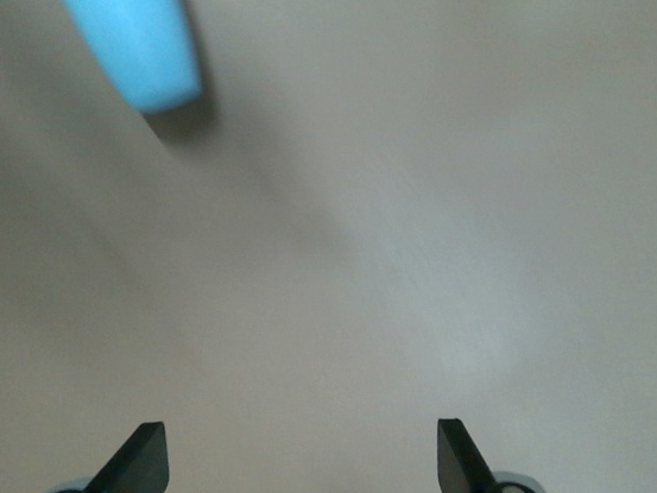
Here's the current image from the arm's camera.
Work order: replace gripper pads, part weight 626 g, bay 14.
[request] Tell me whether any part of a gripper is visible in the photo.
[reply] Yes, two dark gripper fingers show at the bottom edge.
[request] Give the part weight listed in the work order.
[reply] 626 g
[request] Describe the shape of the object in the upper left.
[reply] The part in view tapers toward a blunt, slightly rounded end.
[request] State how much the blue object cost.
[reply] The photo can't tell me what the blue object cost.
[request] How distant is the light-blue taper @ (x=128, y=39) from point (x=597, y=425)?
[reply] That's roughly 49.8 cm.
